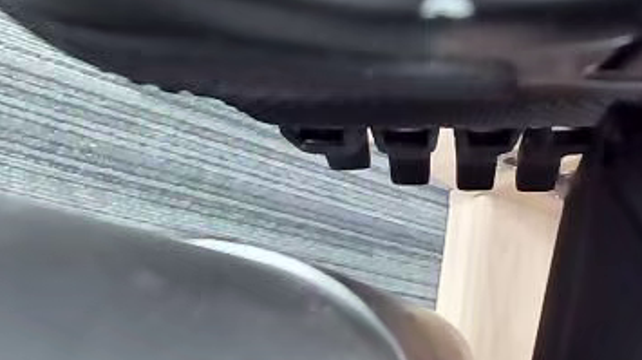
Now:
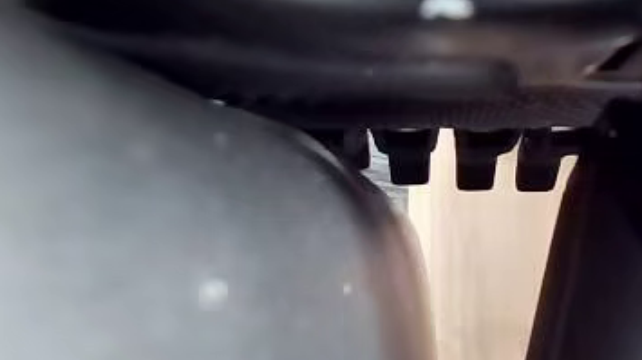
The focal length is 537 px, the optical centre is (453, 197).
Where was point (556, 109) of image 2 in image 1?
on the gripper
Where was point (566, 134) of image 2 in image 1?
on the gripper
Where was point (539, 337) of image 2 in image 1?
on the gripper
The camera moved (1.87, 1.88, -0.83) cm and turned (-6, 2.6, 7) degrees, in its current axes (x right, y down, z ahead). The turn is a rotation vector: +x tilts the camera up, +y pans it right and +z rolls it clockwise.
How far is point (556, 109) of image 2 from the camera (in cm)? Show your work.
Same point in image 1: it moves with the camera, so can't triangulate
Estimated depth ≈ 7.2 cm
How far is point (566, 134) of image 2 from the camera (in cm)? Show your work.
Same point in image 1: it moves with the camera, so can't triangulate
Estimated depth ≈ 10.0 cm
